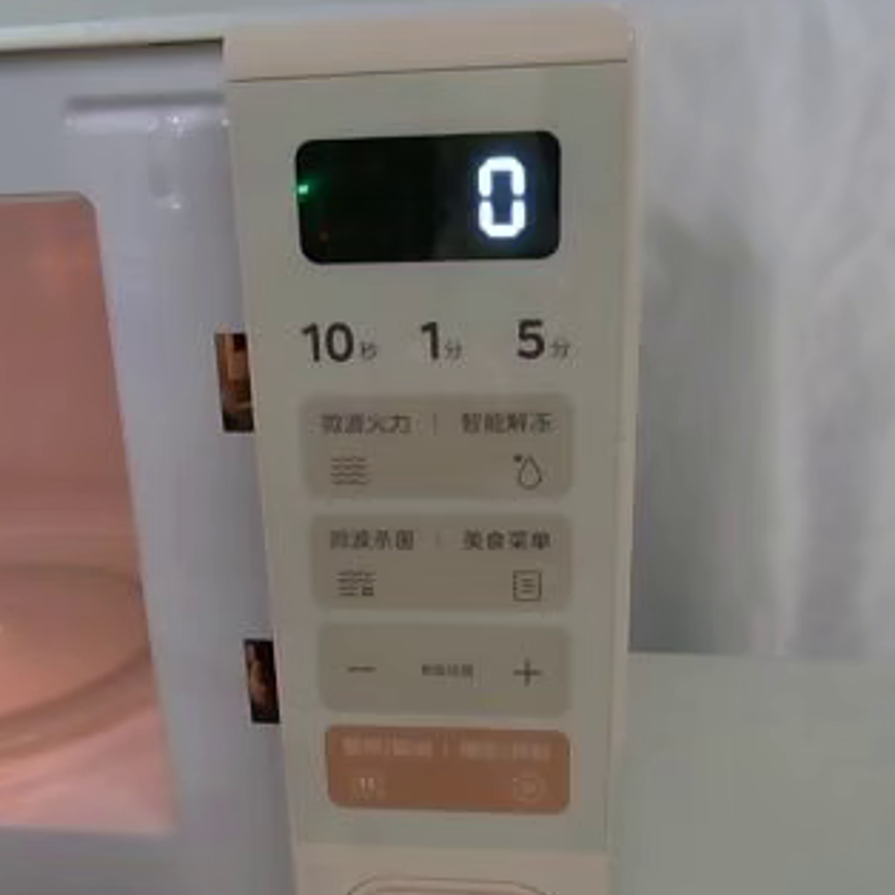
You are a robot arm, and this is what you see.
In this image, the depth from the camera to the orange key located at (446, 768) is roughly 0.27 metres.
